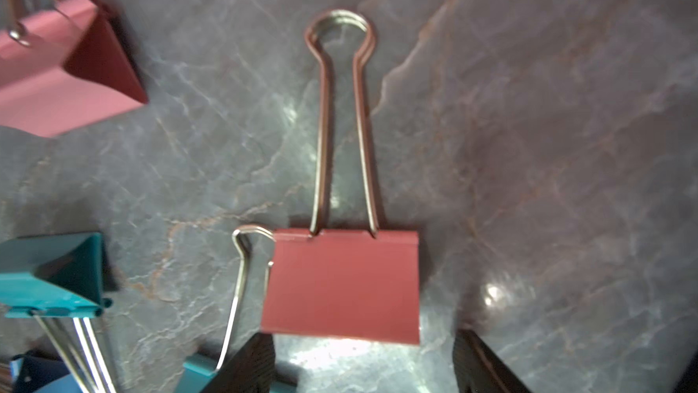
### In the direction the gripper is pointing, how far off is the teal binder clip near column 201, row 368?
about 0.8 centimetres

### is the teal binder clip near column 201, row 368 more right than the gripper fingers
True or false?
false

